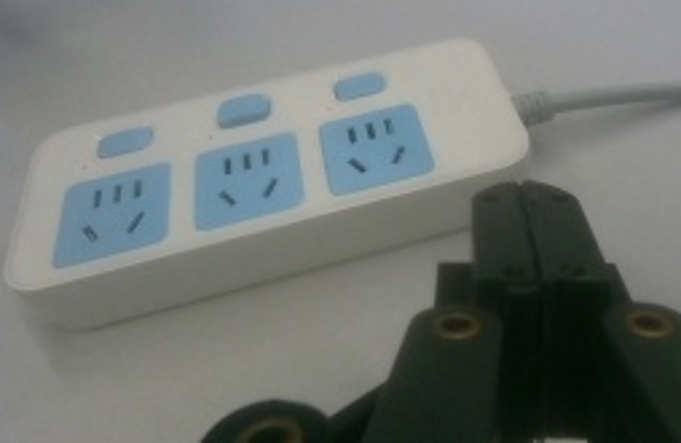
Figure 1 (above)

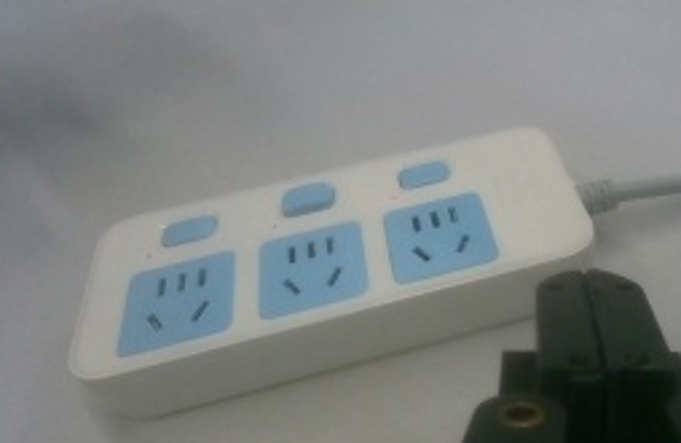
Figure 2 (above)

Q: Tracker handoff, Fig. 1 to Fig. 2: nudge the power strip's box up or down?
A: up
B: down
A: B: down
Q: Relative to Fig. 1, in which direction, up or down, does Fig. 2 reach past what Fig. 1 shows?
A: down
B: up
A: B: up
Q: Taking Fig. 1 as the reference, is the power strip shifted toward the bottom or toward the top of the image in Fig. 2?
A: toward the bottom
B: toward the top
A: A: toward the bottom
